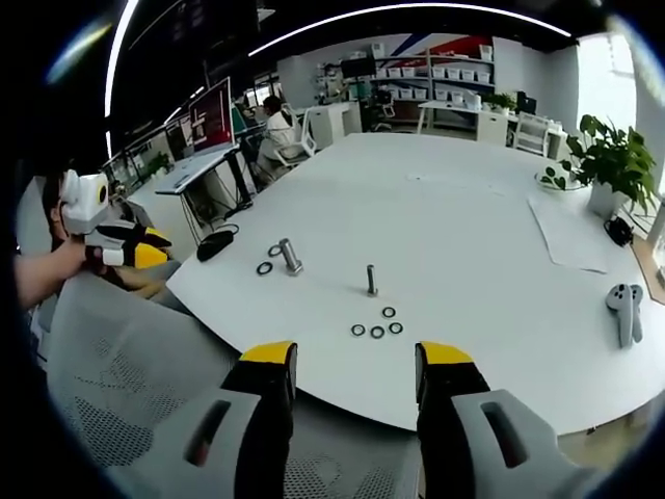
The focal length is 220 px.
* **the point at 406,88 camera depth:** 4.63 m.
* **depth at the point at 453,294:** 0.30 m.
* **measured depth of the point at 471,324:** 0.25 m.
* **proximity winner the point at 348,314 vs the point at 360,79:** The point at 348,314.
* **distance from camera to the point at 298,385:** 0.23 m.
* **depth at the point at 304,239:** 0.46 m.
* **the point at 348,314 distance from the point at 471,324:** 0.18 m.
